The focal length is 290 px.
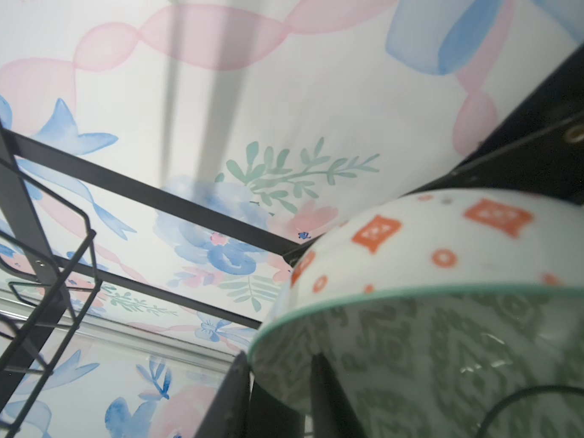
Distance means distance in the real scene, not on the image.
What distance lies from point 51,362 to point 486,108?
0.903 feet

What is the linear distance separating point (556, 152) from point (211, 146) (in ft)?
0.679

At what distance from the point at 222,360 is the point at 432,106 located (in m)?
0.599

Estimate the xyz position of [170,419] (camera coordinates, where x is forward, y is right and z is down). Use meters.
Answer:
(0.548, -0.232, 0.357)

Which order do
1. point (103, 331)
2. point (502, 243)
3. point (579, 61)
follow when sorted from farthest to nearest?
point (103, 331)
point (579, 61)
point (502, 243)

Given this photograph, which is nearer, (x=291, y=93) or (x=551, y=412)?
(x=551, y=412)

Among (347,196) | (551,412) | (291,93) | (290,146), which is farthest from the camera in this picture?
(347,196)

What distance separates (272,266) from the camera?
346mm

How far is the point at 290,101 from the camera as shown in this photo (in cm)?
19.4

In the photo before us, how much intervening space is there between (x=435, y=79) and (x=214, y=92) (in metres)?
0.143

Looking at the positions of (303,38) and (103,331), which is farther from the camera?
(103,331)

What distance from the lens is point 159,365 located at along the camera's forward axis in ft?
1.915

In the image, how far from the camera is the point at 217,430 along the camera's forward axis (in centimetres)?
6.4

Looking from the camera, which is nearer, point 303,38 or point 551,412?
point 551,412

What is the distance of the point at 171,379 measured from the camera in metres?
0.581

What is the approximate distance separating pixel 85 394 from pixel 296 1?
2.183 feet

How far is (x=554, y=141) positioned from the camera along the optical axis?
0.088 metres

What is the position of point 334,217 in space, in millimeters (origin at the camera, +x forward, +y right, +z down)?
(270, 38, -1)

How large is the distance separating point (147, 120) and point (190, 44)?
7.4 centimetres

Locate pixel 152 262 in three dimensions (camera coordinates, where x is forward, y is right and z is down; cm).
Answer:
(38.1, -18.9, 5.4)

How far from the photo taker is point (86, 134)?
0.786 feet

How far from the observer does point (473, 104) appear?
180 millimetres

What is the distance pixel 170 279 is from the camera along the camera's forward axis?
1.342 ft
